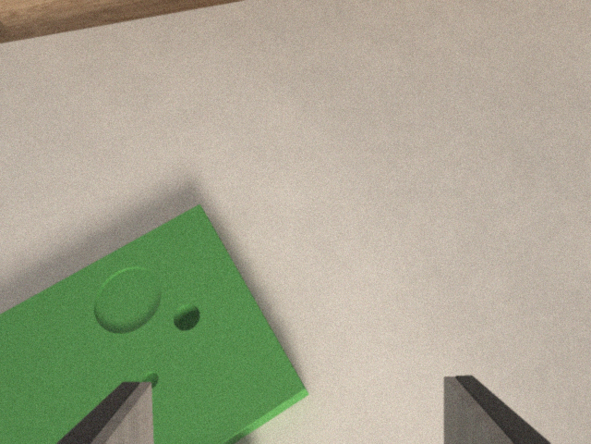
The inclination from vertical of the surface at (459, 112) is 90 degrees.
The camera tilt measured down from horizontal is 60 degrees.
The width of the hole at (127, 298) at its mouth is 0.049m.
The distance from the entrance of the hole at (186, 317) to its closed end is 0.014m.
